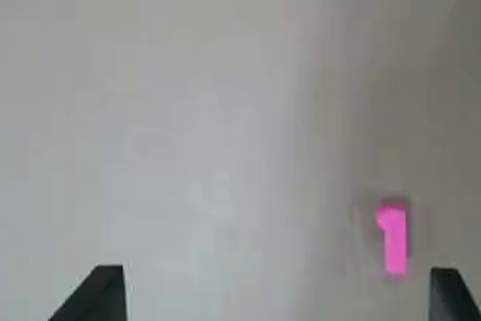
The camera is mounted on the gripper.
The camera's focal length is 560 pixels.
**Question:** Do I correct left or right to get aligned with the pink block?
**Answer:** right

